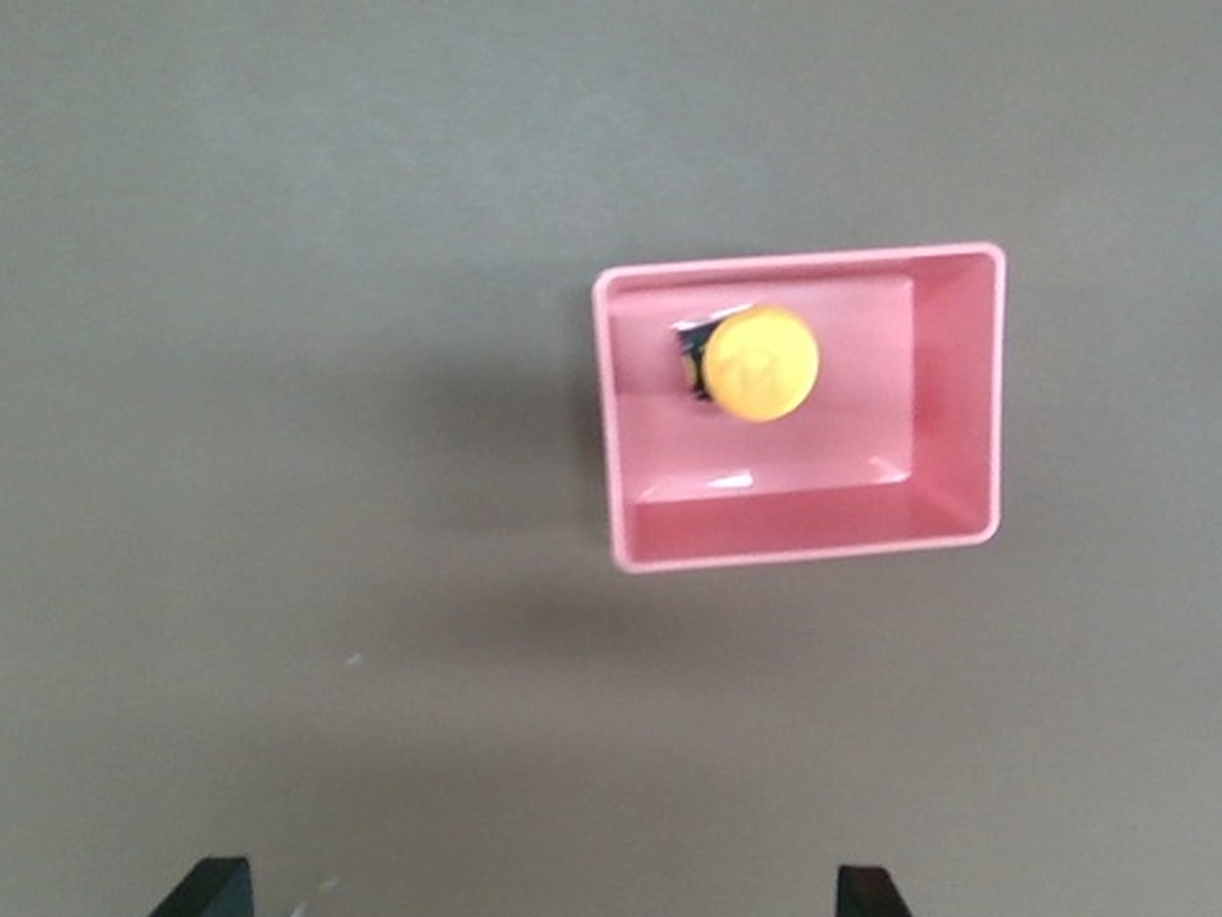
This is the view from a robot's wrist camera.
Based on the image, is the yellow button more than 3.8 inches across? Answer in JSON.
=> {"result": false}
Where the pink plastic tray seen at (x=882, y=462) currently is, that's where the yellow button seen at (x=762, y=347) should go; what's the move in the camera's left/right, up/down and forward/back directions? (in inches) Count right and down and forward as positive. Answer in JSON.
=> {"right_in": 2.6, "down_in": 1.3, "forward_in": 3.7}
